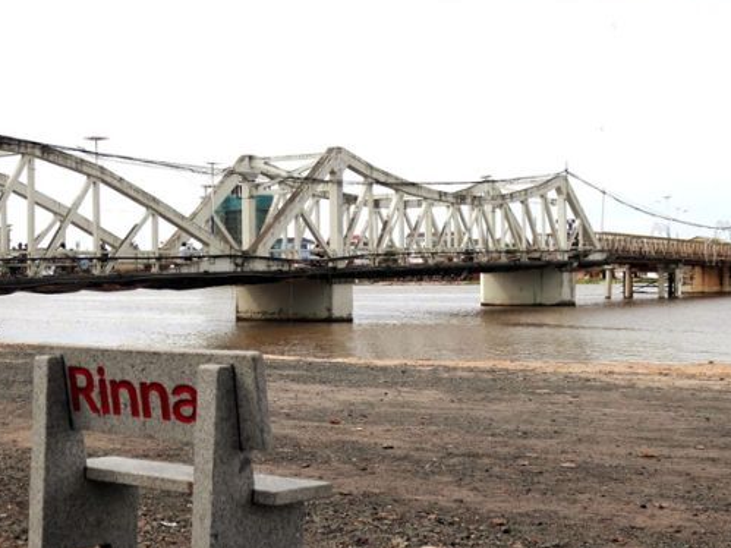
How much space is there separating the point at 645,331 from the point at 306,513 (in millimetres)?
46142

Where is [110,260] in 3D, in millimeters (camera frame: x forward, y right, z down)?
(44824, -10960, -598)

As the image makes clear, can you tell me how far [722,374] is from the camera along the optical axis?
18.0 meters

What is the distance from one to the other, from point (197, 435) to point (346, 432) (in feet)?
18.6

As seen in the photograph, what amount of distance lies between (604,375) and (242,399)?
1365cm

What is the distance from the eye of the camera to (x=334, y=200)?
68.6m

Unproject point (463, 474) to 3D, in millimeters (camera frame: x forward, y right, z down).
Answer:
(7877, 723, 1481)

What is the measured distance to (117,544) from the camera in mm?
5152

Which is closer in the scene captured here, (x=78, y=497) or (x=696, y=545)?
(x=78, y=497)

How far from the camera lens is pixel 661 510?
680cm

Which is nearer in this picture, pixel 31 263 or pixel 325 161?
pixel 31 263

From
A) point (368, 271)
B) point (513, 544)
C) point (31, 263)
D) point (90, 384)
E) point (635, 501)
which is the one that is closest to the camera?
point (90, 384)

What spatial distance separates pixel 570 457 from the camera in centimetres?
870

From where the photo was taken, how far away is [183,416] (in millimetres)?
4516

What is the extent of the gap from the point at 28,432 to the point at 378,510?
418cm

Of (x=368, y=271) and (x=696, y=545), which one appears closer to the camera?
(x=696, y=545)

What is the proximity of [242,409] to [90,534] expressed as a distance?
1.25m

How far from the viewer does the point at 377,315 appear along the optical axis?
70.5 meters

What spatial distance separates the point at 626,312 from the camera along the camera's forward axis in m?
76.9

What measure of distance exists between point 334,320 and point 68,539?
55069mm

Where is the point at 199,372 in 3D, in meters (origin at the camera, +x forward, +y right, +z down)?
(4.37, -0.69, 0.41)

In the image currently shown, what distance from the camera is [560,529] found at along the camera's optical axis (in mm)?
6227

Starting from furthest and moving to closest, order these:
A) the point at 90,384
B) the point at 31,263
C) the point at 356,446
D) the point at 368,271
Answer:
the point at 368,271 → the point at 31,263 → the point at 356,446 → the point at 90,384
